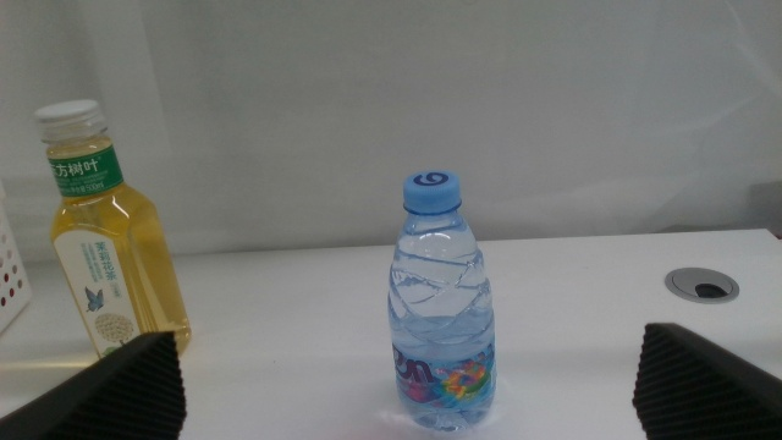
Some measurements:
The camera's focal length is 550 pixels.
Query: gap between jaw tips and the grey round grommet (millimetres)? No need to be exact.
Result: 444
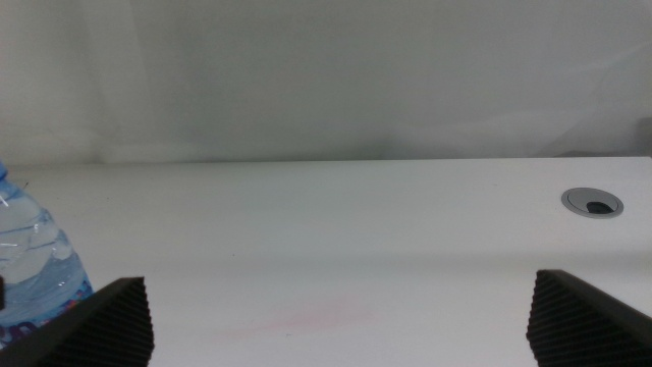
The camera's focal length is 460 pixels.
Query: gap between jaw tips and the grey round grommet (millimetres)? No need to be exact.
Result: 449
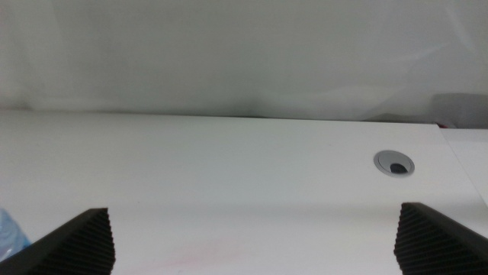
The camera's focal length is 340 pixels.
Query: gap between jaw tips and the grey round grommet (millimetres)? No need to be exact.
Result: 447
